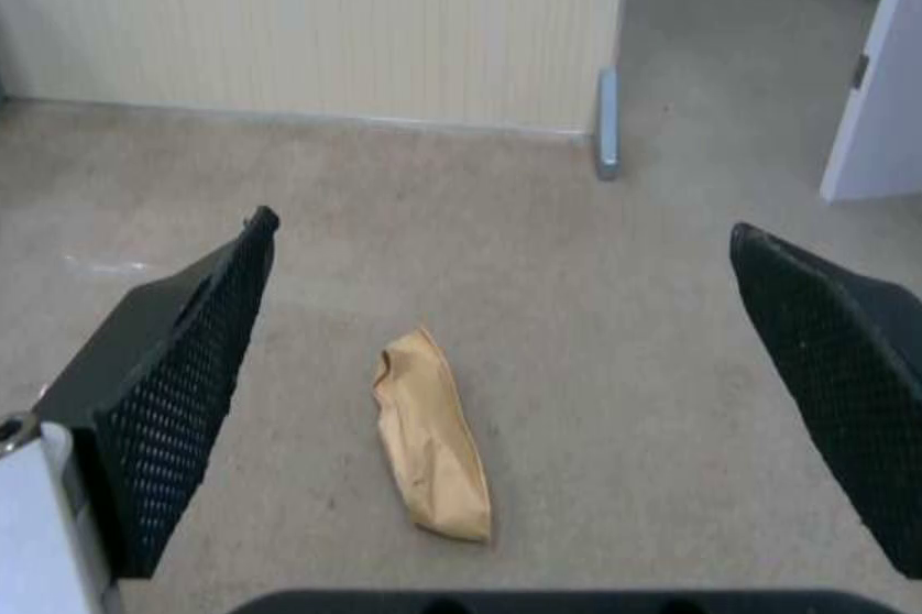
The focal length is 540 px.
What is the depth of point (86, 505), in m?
0.071
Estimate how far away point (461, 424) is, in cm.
53.8
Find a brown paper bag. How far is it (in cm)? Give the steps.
Location: (425, 432)
Edge pixels: (388, 456), (469, 429)
Span in pixels = √((469 − 388)² + (456 − 429)²) = 85 px
Actual span ≈ 8.0 cm
Depth = focal length × actual span / span in pixels = 540 × 8.0 / 85 = 50.8 cm
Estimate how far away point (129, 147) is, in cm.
100.9
